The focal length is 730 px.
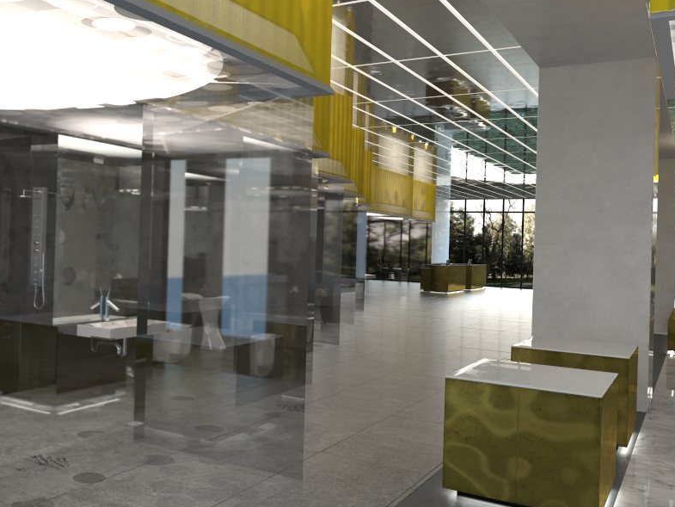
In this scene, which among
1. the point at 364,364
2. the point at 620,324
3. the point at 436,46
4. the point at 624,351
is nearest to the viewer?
the point at 624,351

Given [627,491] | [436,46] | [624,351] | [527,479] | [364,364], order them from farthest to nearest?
[364,364]
[436,46]
[624,351]
[627,491]
[527,479]

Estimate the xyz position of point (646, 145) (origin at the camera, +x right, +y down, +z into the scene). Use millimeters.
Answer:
(4545, -1657, 12436)

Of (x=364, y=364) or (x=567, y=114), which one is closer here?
(x=567, y=114)

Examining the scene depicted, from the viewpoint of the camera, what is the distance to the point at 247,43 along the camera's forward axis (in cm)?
596

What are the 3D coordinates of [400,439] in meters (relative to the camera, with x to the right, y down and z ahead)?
(0.71, 2.28, 9.46)

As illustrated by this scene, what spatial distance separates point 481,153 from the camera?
94.0 ft

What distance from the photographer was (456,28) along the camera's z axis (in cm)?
1245

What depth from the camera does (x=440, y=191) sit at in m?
47.0

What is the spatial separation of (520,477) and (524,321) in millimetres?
20577

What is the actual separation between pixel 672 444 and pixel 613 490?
2643 mm

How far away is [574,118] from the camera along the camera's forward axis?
1281cm

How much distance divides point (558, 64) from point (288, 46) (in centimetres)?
730

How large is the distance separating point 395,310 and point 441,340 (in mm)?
8979

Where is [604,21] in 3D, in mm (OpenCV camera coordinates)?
(3368, -3005, 10466)

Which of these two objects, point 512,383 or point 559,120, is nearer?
point 512,383

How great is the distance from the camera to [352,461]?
27.2 ft

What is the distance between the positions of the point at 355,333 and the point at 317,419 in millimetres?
10483

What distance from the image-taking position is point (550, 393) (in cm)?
701

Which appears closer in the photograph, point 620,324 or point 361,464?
point 361,464

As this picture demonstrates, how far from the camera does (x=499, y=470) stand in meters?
7.17

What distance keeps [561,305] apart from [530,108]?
811cm

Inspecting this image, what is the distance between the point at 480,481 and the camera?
7.23 meters
